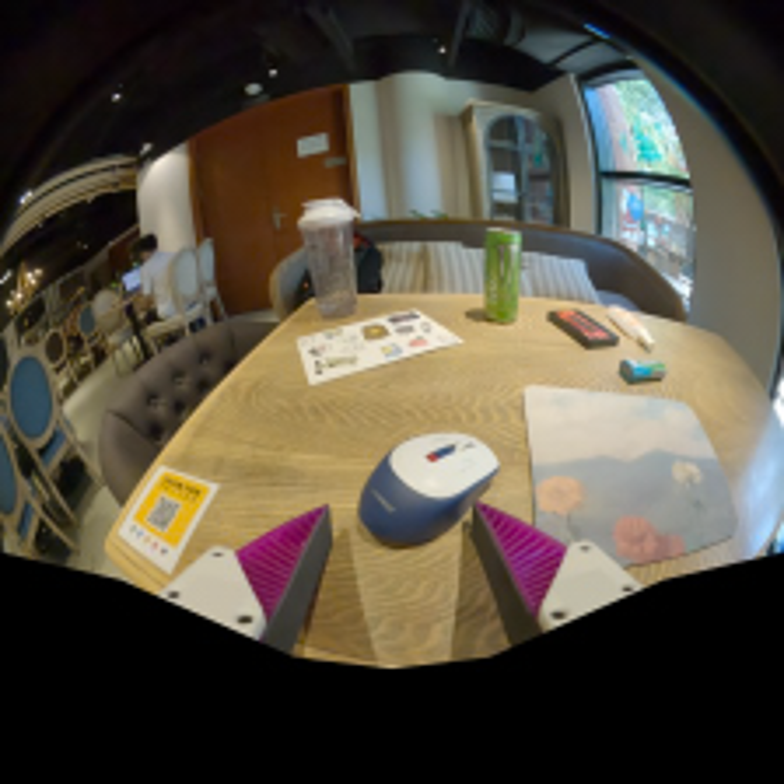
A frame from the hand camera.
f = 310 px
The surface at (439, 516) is 22 millimeters above the tabletop.
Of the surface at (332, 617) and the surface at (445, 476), the surface at (445, 476) is higher.
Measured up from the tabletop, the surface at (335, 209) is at 200 millimeters.
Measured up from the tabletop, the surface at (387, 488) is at 32 millimeters.
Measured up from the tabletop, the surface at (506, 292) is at 53 millimeters.
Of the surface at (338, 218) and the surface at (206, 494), the surface at (206, 494) is lower.
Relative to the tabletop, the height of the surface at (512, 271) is 89 millimeters.
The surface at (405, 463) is 36 millimeters above the tabletop.
